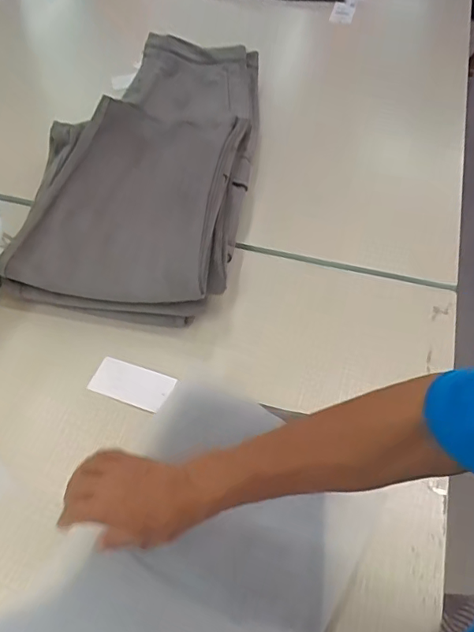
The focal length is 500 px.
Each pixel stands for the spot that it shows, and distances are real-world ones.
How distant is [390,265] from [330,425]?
206.9 cm

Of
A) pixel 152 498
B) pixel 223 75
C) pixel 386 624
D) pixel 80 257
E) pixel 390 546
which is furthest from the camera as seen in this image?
pixel 223 75

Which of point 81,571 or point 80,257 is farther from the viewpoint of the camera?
point 80,257

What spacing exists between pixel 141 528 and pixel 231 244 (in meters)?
0.423

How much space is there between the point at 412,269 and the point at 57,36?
1654mm

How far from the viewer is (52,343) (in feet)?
2.242

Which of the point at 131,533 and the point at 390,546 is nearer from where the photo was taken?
the point at 131,533

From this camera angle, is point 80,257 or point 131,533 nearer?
point 131,533

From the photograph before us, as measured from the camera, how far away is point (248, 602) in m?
0.477

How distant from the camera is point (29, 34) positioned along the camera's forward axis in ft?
4.544

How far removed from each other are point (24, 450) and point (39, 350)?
13.9 cm

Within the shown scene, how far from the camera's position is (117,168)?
2.647 feet

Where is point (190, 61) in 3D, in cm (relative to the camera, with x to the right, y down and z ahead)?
(-8.6, -46.4, 93.4)

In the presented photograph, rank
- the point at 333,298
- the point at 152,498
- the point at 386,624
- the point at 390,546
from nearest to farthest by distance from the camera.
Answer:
1. the point at 152,498
2. the point at 386,624
3. the point at 390,546
4. the point at 333,298

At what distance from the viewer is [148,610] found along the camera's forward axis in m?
0.449

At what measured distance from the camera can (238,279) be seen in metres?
0.818

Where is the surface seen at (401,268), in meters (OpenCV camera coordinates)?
(0.750, -0.216, 2.329)

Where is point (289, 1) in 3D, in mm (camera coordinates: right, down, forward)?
(114, -693, 1146)

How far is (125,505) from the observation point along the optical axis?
438mm

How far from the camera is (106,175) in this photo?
79.2cm

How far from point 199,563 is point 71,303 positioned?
0.389m

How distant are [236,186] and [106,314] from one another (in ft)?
0.915

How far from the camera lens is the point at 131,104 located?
2.825 ft
